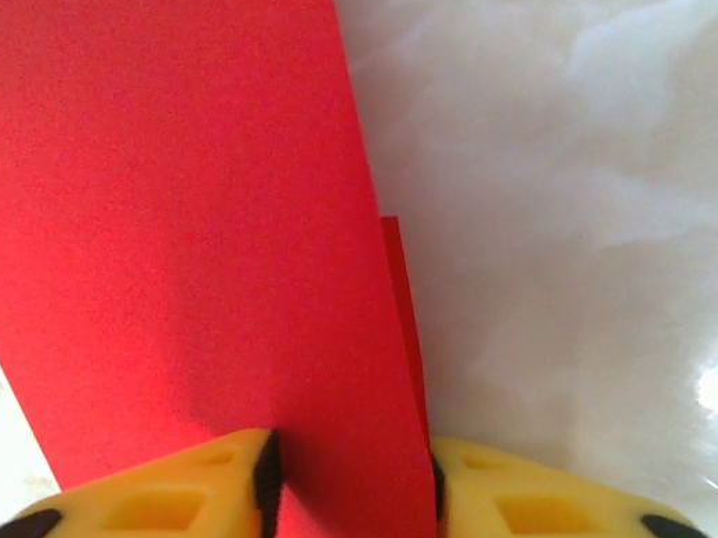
estimated depth of the table at pixel x=577, y=199 (m): 0.073
pixel x=361, y=451 / the table at pixel x=577, y=199 distance (m): 0.049
spatial distance pixel x=86, y=399 to pixel x=379, y=443 (m): 0.063
pixel x=86, y=399 vs pixel x=361, y=451 nearer: pixel x=361, y=451
camera range to pixel x=524, y=202 (m): 0.075
